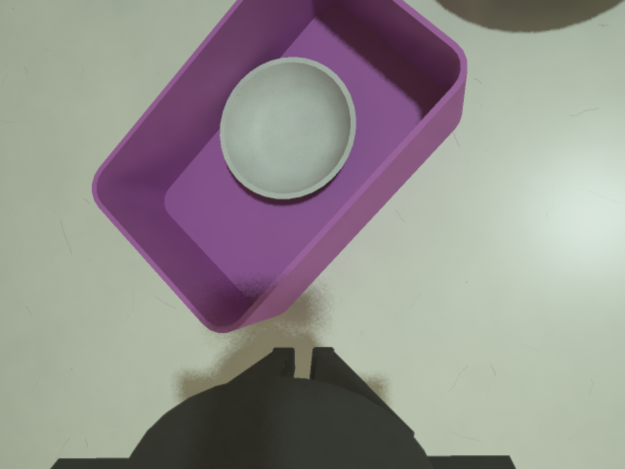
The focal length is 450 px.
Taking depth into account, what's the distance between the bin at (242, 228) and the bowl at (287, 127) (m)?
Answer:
0.067 metres
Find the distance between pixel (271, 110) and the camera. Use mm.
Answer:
275 millimetres
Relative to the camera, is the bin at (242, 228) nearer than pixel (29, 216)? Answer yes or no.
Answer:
Yes
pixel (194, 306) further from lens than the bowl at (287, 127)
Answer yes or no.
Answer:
No
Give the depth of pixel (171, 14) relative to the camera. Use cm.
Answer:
30.7 centimetres
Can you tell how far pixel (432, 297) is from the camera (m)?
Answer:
0.249 metres
